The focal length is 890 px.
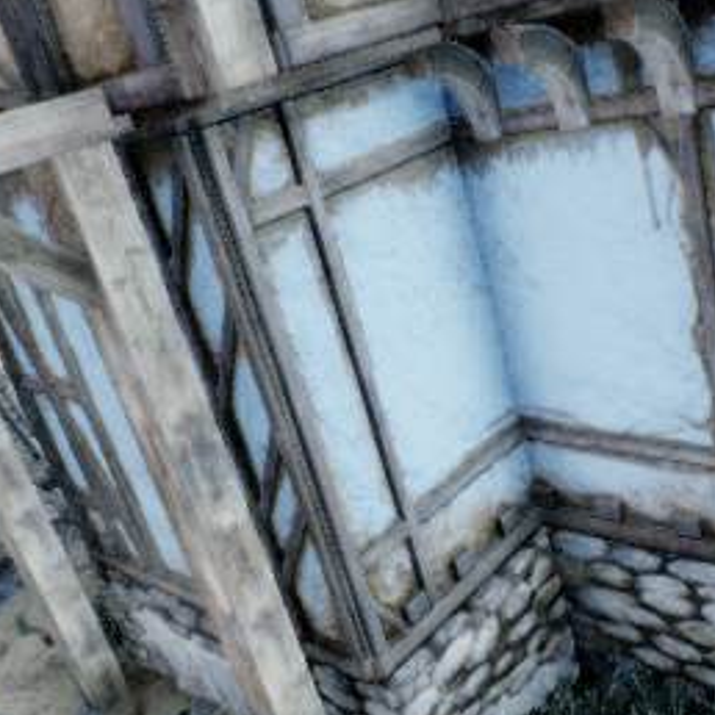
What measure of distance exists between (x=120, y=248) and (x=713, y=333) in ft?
8.82

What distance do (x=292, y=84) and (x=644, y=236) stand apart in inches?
73.1

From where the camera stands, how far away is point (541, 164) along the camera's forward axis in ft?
14.5

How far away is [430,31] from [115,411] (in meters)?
2.90

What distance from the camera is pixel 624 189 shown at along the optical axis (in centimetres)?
415

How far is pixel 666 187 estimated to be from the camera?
399 cm

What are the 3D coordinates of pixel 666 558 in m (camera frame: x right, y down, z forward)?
(1.73, 1.12, 4.83)

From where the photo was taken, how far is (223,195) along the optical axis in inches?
147

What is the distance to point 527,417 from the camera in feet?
17.2

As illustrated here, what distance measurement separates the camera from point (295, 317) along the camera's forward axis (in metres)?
4.08

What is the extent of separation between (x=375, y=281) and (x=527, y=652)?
243 cm

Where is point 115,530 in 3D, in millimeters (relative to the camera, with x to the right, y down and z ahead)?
(-1657, 1202, 6223)

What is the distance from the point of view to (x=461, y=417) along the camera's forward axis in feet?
16.2

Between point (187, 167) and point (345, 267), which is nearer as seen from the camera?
point (187, 167)

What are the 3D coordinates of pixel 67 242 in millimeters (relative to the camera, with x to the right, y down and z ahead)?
(-1143, -455, 3626)

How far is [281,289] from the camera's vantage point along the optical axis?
13.2ft

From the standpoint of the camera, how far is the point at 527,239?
15.3 ft

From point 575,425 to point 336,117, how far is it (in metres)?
2.18

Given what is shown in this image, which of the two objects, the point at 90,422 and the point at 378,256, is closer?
the point at 378,256

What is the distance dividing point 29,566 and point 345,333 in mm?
3250

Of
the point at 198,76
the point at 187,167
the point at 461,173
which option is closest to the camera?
the point at 198,76

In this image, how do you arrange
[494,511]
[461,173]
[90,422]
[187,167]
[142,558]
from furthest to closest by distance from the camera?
[142,558]
[90,422]
[494,511]
[461,173]
[187,167]

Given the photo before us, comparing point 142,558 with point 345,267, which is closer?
point 345,267
